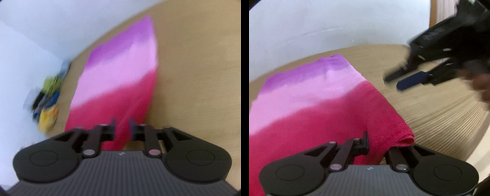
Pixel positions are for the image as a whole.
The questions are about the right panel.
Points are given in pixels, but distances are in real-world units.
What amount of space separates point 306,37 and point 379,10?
50.6cm

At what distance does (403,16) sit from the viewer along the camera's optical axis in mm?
608

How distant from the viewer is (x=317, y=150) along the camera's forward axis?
0.079 m

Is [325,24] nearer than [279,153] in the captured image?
No

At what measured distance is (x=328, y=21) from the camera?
0.522 m

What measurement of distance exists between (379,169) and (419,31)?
0.986 metres

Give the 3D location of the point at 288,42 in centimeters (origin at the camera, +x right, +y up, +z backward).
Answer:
(-52.5, 39.5, -49.6)

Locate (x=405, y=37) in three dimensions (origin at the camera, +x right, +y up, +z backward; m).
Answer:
(0.285, 0.509, -0.722)

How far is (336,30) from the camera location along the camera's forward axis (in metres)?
0.572

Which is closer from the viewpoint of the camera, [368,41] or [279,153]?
[279,153]

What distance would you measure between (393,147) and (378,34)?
0.776m

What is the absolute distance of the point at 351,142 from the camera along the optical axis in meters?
0.093

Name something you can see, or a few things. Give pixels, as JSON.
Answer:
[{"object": "cloth", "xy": [312, 114]}, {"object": "wooden table", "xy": [437, 120]}]

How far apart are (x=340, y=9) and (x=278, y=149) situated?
745 millimetres

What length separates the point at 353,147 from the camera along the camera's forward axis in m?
0.090

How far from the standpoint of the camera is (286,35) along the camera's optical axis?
46.1cm

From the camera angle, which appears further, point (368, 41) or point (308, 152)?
point (368, 41)

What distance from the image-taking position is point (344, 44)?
651mm
